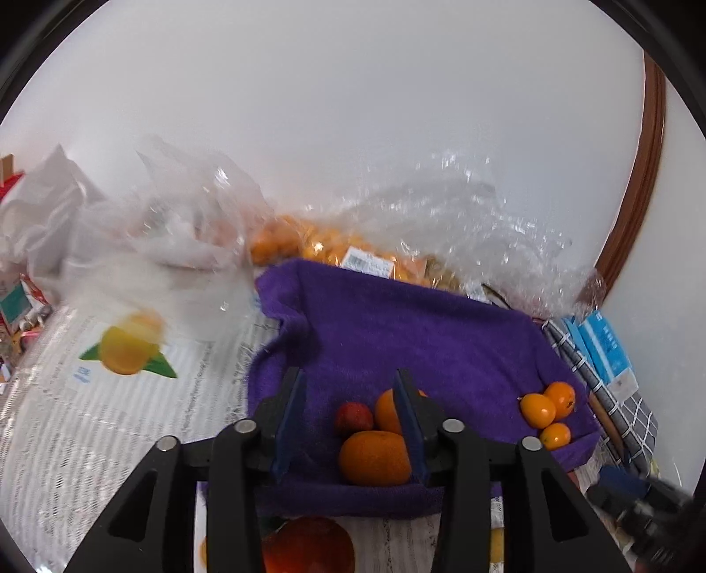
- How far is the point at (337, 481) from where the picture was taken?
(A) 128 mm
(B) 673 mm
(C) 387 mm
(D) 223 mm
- A
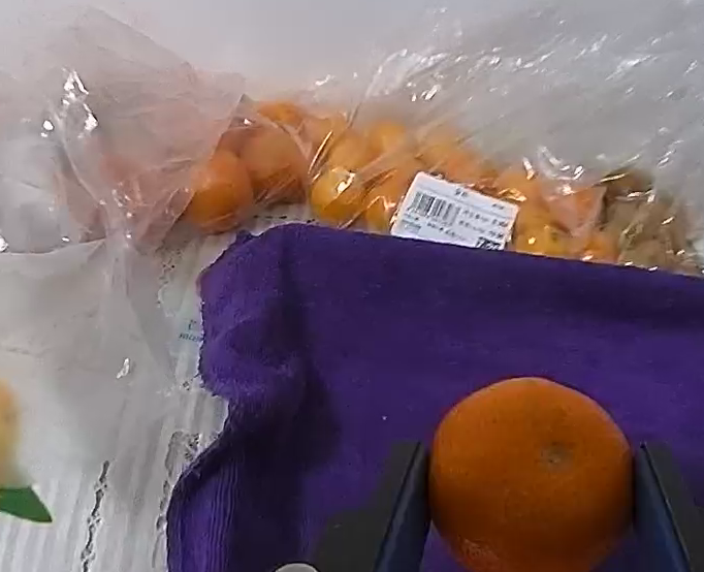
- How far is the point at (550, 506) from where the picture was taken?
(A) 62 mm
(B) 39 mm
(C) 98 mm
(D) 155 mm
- C
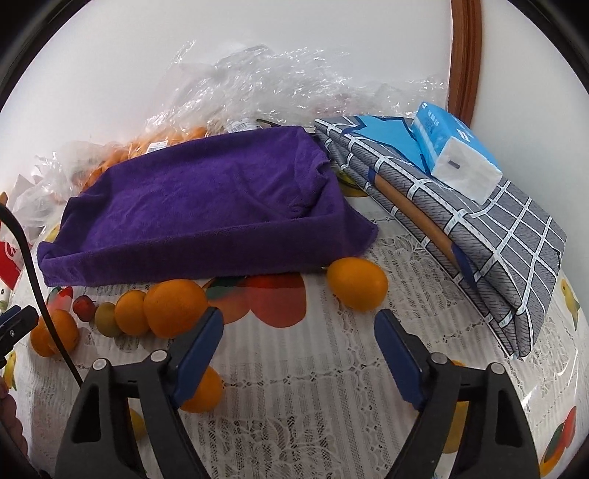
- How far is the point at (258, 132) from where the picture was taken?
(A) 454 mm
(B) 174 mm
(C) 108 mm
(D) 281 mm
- D
